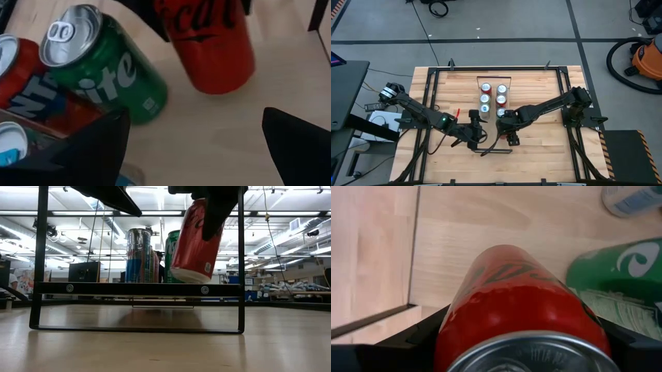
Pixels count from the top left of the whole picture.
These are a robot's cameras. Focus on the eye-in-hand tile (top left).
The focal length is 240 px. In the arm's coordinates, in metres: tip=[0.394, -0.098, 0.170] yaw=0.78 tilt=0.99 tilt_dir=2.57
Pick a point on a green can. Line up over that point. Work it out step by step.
Green can: at (111, 68)
Going straight down, the gripper lands at: (234, 177)
Error right in the image ≈ -0.067 m
Error up in the image ≈ 0.058 m
Image right, in the arm's axes = (cos(yaw), sin(yaw)) = (cos(0.78), sin(0.78)) = (0.711, 0.703)
Image up, in the arm's axes = (-sin(yaw), cos(yaw)) = (-0.703, 0.711)
Move = error right × image right + error up × image up = -0.067 × (0.711, 0.703) + 0.058 × (-0.703, 0.711) = (-0.088, -0.006) m
Goal = tip + move = (0.394, -0.098) + (-0.088, -0.006) = (0.306, -0.104) m
Distance to move = √((-0.088)² + (-0.006)²) = 0.088 m
Already lined up (within 0.02 m)? 0.088 ≥ 0.02, so no
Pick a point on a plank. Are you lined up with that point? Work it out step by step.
Plank: at (287, 90)
Going straight down, the gripper lands at: (234, 177)
Error right in the image ≈ 0.060 m
Error up in the image ≈ 0.073 m
Image right, in the arm's axes = (cos(yaw), sin(yaw)) = (cos(0.78), sin(0.78)) = (0.711, 0.703)
Image up, in the arm's axes = (-sin(yaw), cos(yaw)) = (-0.703, 0.711)
Move = error right × image right + error up × image up = 0.060 × (0.711, 0.703) + 0.073 × (-0.703, 0.711) = (-0.009, 0.094) m
Goal = tip + move = (0.394, -0.098) + (-0.009, 0.094) = (0.385, -0.004) m
Distance to move = √((-0.009)² + 0.094²) = 0.094 m
Lined up (within 0.02 m)? 0.094 ≥ 0.02, so no
